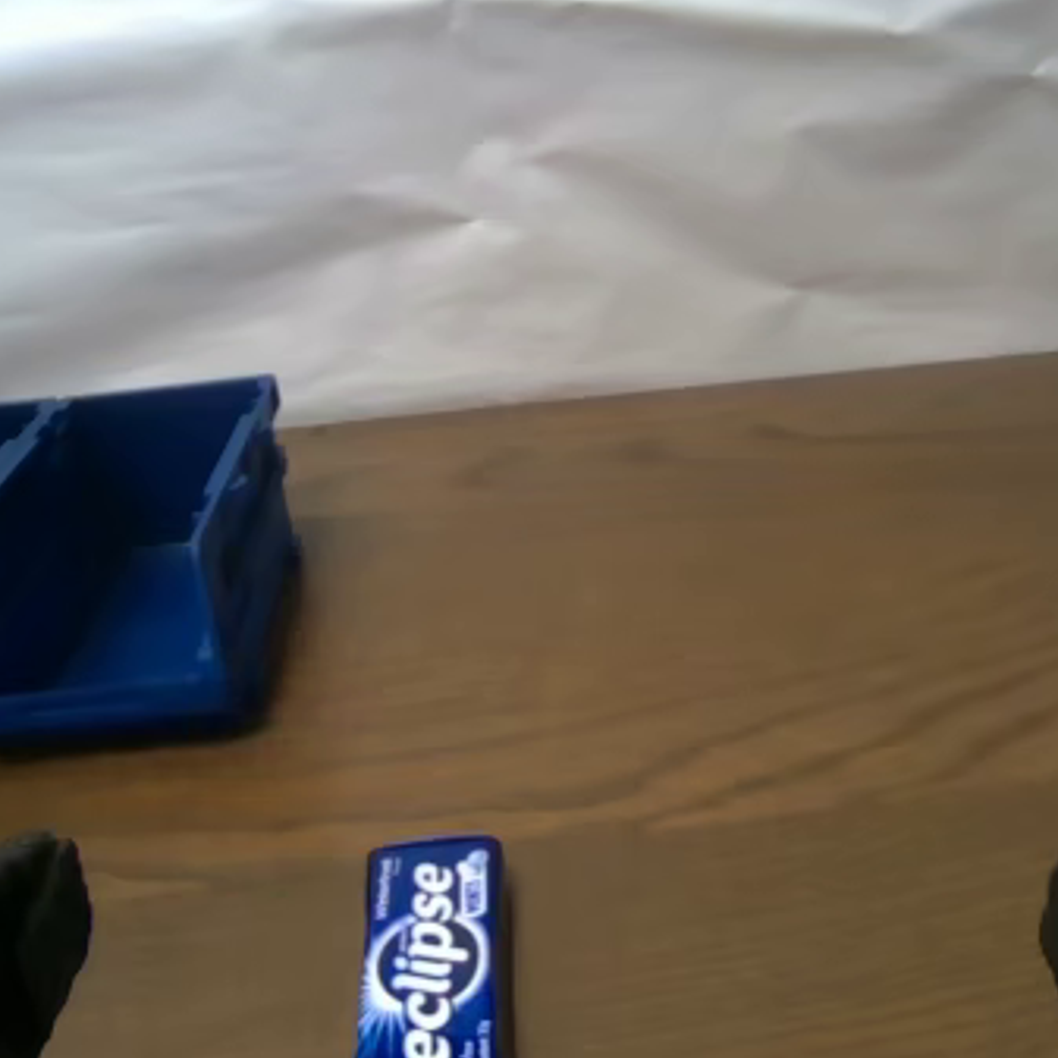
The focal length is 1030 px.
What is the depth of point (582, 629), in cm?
42.7
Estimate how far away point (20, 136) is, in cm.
52.6
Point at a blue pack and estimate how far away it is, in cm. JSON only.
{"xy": [434, 962], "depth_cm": 26.1}
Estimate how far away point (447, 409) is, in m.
0.63
